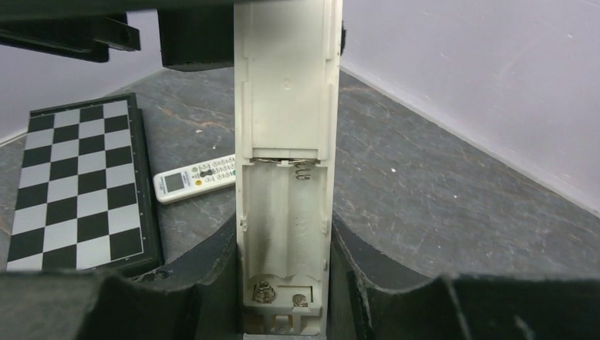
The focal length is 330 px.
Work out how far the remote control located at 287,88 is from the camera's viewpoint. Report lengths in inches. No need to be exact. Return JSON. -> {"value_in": 4}
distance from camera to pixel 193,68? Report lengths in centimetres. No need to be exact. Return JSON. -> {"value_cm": 15}
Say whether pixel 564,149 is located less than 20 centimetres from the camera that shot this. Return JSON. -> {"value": false}
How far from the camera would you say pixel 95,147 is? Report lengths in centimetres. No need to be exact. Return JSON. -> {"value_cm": 47}
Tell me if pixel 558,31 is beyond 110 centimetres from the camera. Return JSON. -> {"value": false}
